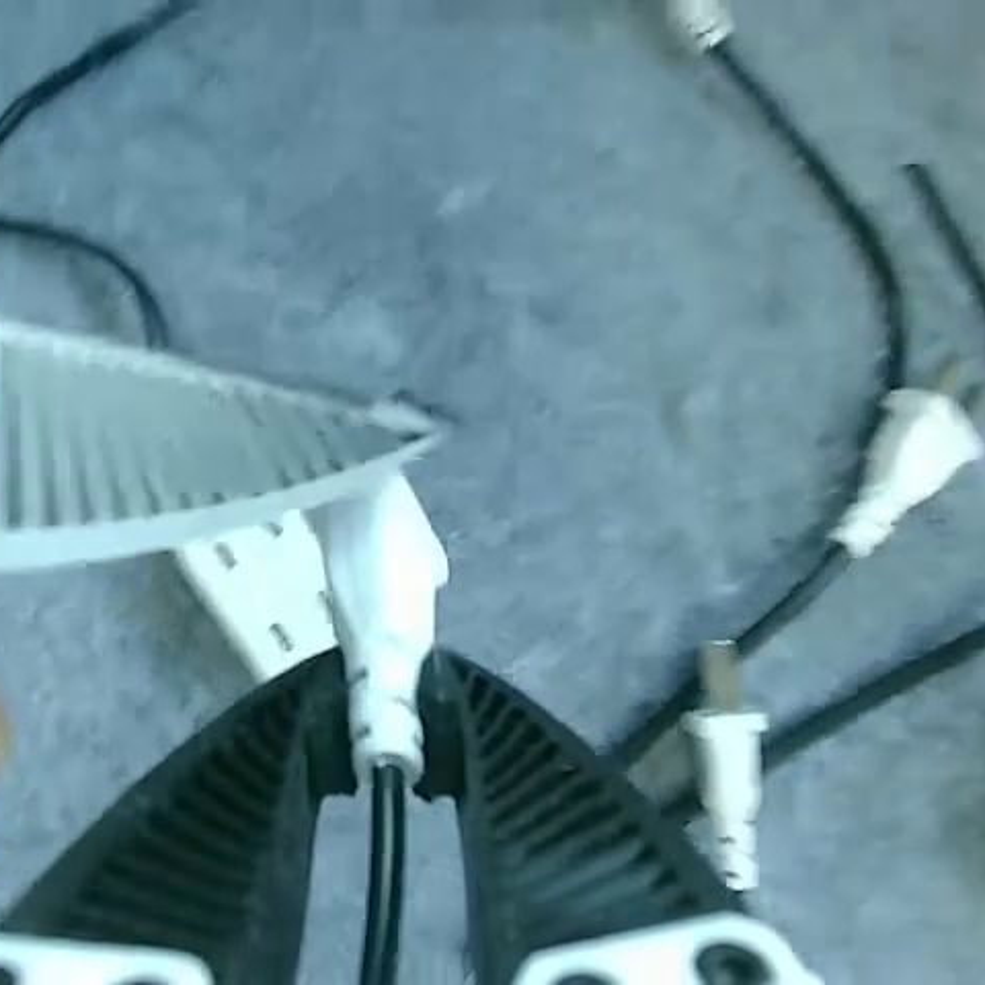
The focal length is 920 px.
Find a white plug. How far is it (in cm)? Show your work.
Position in the image: (382, 553)
Endpoints: (369, 492), (421, 773)
Size in pixels = √((421 − 369)² + (773 − 492)²) = 286 px
Real size ≈ 3.9 cm
Distance = focal length × real size ÷ size in pixels = 920 × 3.9 ÷ 286 = 12.5 cm
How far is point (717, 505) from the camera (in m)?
0.225
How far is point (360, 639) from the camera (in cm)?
11.9
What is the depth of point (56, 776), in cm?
21.0
